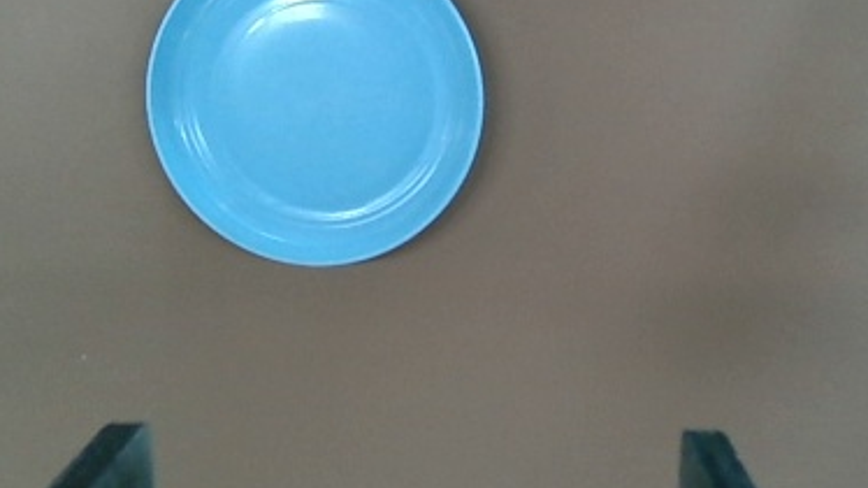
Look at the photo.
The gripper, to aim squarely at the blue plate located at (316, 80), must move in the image up.
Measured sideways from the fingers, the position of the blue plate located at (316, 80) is 8.7 cm left.
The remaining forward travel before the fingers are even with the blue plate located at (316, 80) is 39.2 cm.
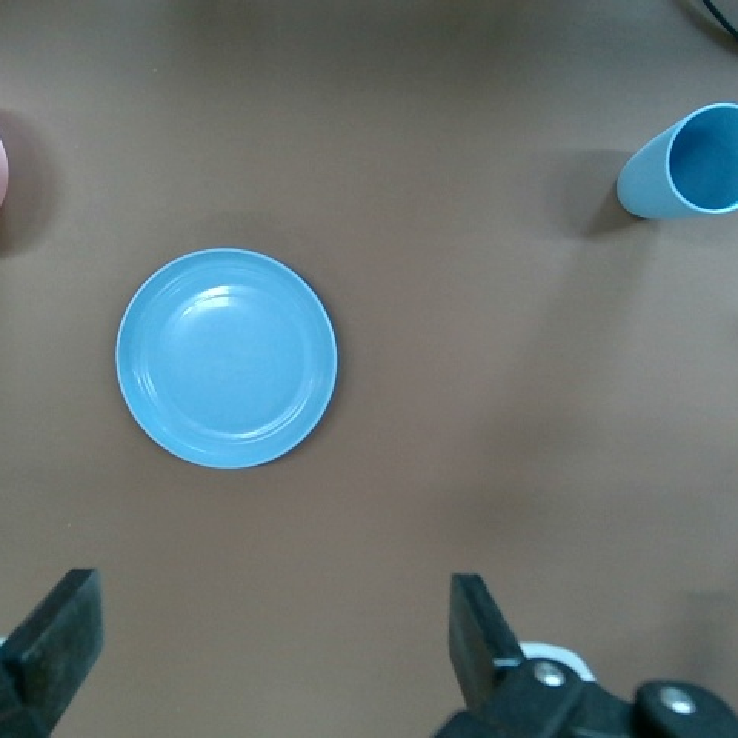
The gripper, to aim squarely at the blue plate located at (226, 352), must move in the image up.
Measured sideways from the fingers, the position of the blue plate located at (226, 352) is 7.3 cm left.
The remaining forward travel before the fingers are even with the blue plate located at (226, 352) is 39.7 cm.
